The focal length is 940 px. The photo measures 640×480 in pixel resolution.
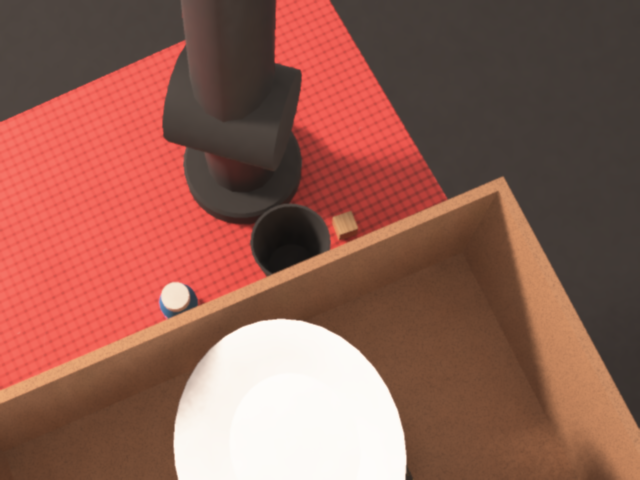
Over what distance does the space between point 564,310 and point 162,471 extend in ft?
1.573

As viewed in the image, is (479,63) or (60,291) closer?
(60,291)

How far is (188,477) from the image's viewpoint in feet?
2.975

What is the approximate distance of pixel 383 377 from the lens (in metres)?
1.085

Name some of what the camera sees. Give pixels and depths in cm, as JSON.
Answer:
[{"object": "cube", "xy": [345, 225], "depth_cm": 111.7}, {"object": "bottle", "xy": [177, 299], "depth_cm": 101.9}]

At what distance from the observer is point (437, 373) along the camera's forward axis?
1087 mm

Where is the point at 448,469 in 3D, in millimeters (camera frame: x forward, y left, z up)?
(1056, -145, -259)

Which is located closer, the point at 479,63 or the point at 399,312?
the point at 399,312

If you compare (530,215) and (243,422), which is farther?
(530,215)

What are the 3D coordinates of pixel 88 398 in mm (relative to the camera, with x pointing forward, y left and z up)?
(989, 245, -167)

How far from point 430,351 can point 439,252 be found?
0.387 ft

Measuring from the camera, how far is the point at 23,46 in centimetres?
218.4

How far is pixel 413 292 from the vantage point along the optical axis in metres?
1.115

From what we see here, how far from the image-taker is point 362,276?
1.017 meters

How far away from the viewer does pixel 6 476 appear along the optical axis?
40.15 inches

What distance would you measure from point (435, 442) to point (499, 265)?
8.58 inches

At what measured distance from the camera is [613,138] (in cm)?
214.4

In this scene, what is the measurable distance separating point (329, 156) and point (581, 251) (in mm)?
1066
